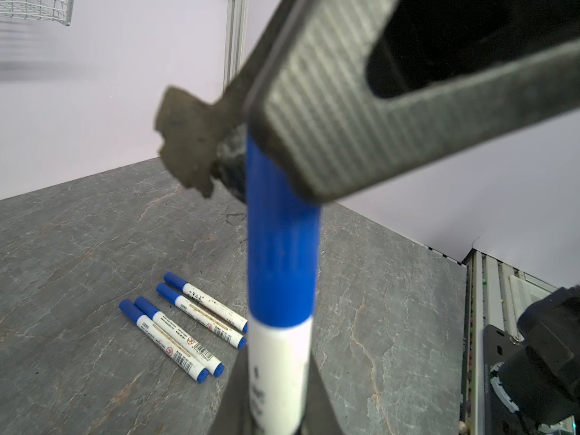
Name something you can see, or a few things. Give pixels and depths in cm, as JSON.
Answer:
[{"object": "upright pen", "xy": [278, 369], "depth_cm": 5.6}]

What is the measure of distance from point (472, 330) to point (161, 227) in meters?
0.521

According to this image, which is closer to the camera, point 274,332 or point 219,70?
point 274,332

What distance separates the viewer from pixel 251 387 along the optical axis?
61 millimetres

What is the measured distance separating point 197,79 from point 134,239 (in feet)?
1.510

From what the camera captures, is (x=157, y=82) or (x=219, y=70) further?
(x=219, y=70)

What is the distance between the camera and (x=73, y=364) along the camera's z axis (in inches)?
9.92

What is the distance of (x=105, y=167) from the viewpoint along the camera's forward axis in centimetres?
54.1

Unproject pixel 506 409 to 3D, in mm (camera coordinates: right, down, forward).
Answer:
(250, 210, 327)

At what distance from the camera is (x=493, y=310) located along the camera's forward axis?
468 mm

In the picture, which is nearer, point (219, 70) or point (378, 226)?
point (378, 226)

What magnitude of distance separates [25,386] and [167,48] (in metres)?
0.613

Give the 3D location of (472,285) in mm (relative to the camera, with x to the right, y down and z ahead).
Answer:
(335, 117, 512)

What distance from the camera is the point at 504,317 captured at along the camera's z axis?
1.511ft

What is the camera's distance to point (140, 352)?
277 millimetres

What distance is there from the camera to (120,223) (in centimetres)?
42.0

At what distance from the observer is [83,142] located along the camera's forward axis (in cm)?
48.7

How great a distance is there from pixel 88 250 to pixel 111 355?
171 mm
